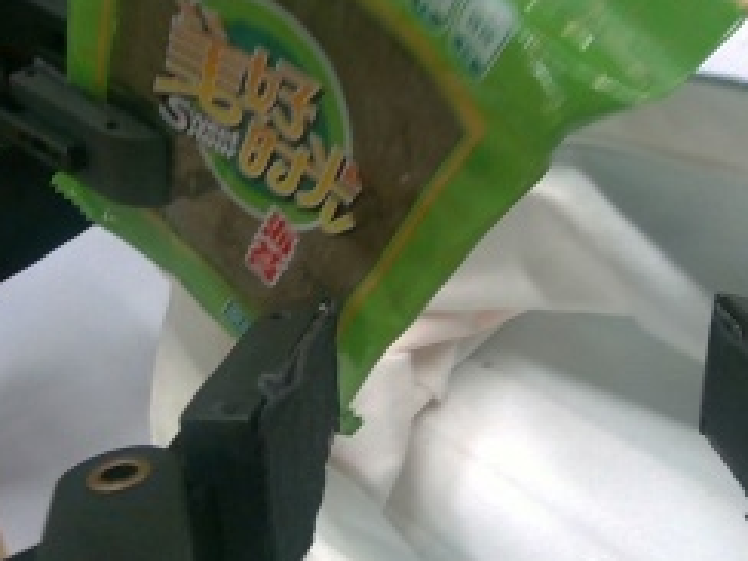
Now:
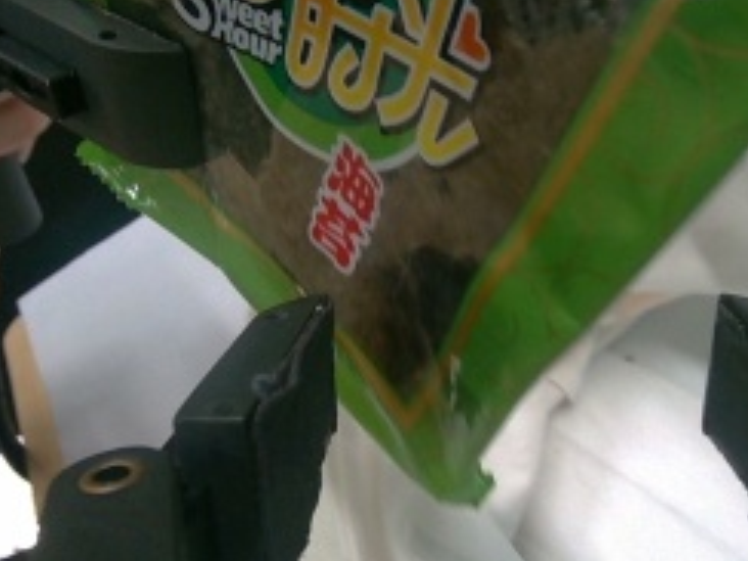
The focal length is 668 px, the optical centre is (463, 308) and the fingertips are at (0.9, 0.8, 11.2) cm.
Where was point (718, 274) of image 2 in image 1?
[545, 293]
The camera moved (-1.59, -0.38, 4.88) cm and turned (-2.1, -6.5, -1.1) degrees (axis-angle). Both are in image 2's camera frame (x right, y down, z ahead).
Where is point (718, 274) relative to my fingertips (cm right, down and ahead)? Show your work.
In image 1: (545, 293)
Lens distortion: small
With the camera's turn undone = (545, 293) rotated by (2.1, 6.5, 1.1) degrees = (624, 270)
Shift in x = 624 − 718 = -94 px
Pixels from centre = 624 − 463 = 161 px
Depth = (focal length × move right − pixels from centre × move ahead) ÷ shift = (668 × (-1.59) − 161 × 4.88) ÷ (-94) = (-1062.12 − 785.68) ÷ (-94) = -1847.8 ÷ (-94) = 19.7 cm
Right of the camera = (x − centre x) × depth ÷ focal length = (718 − 463) × 19.7 ÷ 668 = 7.5 cm
Down from the camera = (y − centre y) × depth ÷ focal length = (274 − 308) × 19.7 ÷ 668 = -1.0 cm
Offset = (right, down, depth) − fingertips = (7.5, -1.0, 19.7) − (0.9, 0.8, 11.2) = (6.6, -1.8, 8.5) cm
Is that point where the fingertips would close? no
